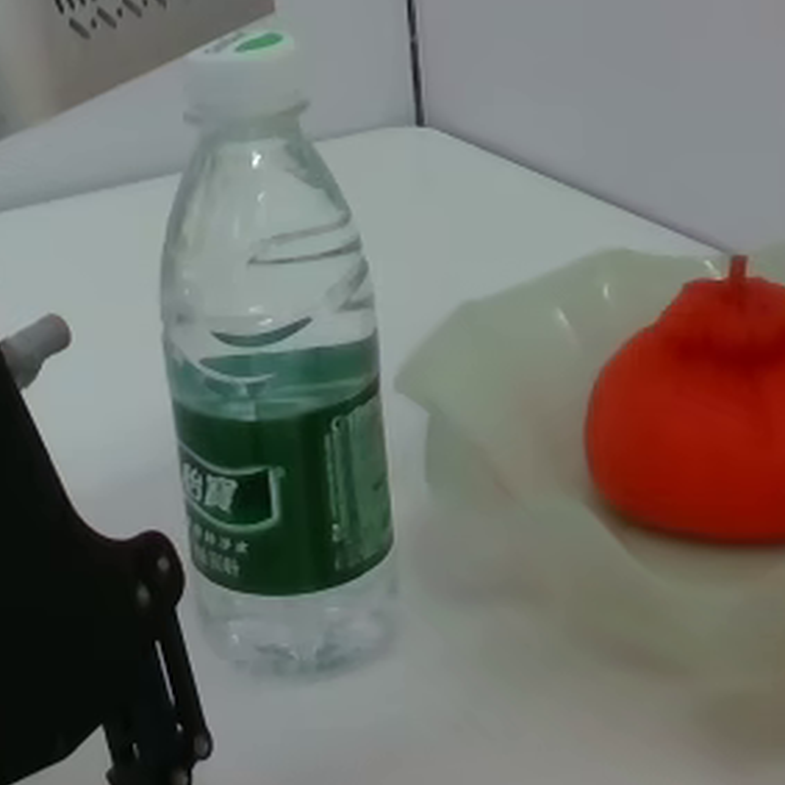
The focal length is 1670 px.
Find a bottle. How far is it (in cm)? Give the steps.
Location: (267, 298)
Edges: (168, 361), (375, 341)
Size in the image = sqrt((375 - 168)^2 + (361 - 341)^2) = 208 px
True size ≈ 5.6 cm
Depth = focal length * true size / size in the image = 1670 * 5.6 / 208 = 45.0 cm
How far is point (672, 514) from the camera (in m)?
0.506
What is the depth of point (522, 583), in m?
0.506
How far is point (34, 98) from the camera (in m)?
0.297
